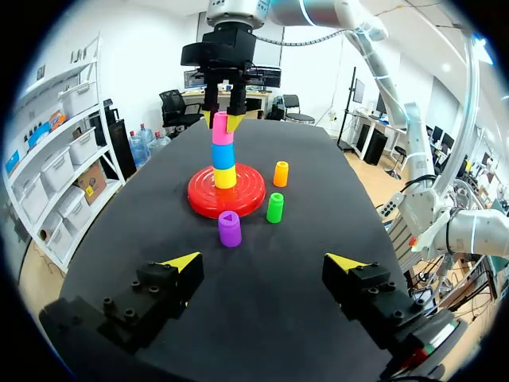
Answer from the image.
Side to side, the width of the blue cylinder @ [223, 153] is about 0.041 meters.
Of the orange cylinder @ [281, 166] and the pink cylinder @ [221, 137], nearest the camera position is the pink cylinder.
The blue cylinder @ [223, 153] and the purple cylinder @ [228, 222] differ in depth, and the closer of them is the purple cylinder.
